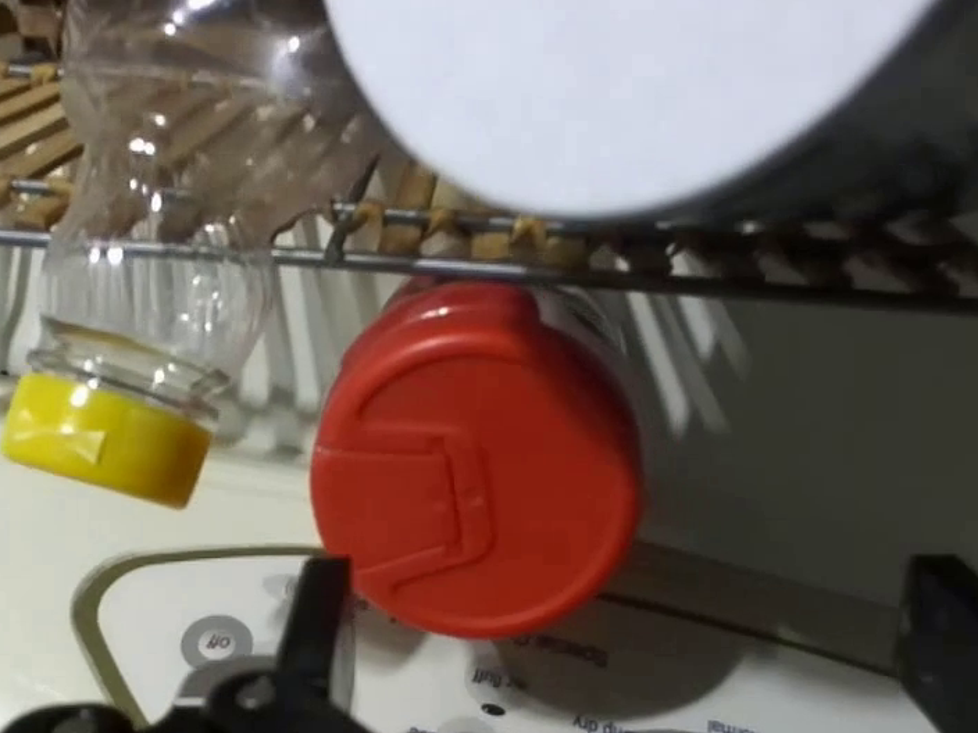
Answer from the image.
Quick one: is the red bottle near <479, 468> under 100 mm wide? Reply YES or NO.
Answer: YES
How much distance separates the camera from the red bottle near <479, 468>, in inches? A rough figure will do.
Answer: 8 in
